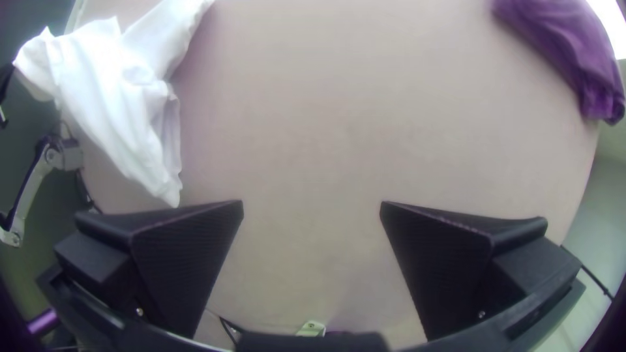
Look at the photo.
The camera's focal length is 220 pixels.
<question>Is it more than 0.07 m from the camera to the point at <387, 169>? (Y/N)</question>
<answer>Y</answer>
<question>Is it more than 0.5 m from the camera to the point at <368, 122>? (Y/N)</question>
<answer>N</answer>
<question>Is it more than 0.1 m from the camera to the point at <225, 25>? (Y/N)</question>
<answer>Y</answer>
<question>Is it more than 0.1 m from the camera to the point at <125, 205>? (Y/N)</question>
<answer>Y</answer>
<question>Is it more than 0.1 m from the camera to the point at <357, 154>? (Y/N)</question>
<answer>Y</answer>
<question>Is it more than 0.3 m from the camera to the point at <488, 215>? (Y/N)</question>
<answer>N</answer>
